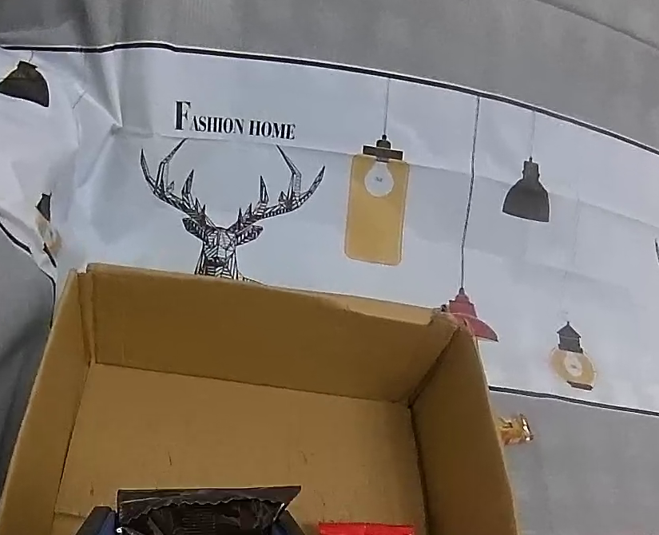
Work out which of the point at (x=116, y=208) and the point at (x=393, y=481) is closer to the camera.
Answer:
point at (x=393, y=481)
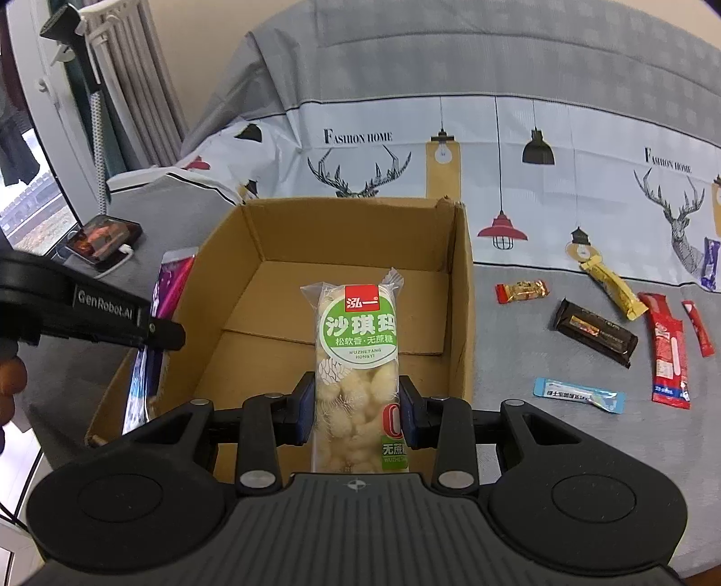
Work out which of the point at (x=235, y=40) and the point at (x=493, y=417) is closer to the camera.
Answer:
point at (x=493, y=417)
